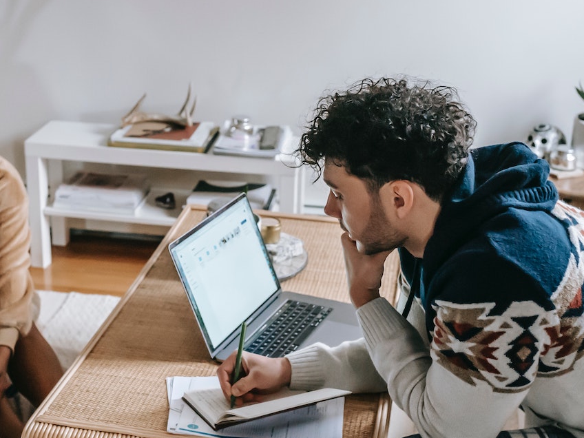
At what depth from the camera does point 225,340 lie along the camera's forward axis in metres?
1.61

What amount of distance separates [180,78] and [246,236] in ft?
4.96

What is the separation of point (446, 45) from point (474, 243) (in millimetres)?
1970

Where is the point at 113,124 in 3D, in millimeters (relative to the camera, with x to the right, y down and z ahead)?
(-666, -355, 3201)

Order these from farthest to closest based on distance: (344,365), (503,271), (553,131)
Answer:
(553,131), (344,365), (503,271)

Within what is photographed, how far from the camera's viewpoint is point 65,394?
144cm

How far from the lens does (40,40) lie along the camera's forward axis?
3143mm

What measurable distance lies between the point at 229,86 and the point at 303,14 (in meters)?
0.37

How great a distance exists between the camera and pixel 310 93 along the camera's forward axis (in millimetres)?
3127

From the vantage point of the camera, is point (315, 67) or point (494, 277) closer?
point (494, 277)

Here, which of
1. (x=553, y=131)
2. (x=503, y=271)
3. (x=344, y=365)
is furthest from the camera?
(x=553, y=131)

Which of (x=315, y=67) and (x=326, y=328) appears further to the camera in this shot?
(x=315, y=67)

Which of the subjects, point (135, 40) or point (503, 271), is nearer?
point (503, 271)

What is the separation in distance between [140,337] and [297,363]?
0.35 metres

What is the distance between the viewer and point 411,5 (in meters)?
2.99

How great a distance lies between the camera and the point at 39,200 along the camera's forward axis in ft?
9.78

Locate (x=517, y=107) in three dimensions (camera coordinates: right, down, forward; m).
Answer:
(0.78, -0.38, 3.08)

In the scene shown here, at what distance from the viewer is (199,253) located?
5.27 ft

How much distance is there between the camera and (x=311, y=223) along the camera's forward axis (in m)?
2.24

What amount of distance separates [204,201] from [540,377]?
1.86m

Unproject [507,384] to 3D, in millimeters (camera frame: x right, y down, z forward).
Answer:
(286, 221, 1177)

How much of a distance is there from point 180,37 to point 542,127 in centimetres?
129

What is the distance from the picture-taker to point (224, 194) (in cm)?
306
